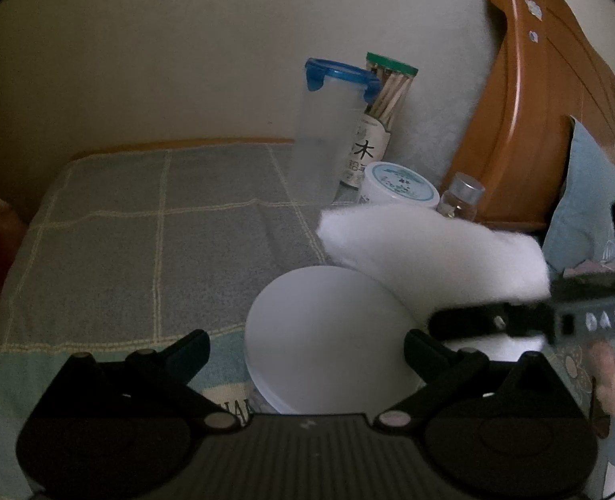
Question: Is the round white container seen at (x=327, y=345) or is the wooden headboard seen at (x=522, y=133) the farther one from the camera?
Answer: wooden headboard

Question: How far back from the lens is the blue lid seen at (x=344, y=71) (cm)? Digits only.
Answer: 24

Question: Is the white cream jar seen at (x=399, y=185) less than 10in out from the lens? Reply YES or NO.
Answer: NO

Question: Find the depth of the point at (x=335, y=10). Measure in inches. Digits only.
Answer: 14

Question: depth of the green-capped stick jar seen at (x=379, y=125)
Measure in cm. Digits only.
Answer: 35

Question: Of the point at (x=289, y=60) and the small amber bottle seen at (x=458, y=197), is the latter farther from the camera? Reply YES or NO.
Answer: NO

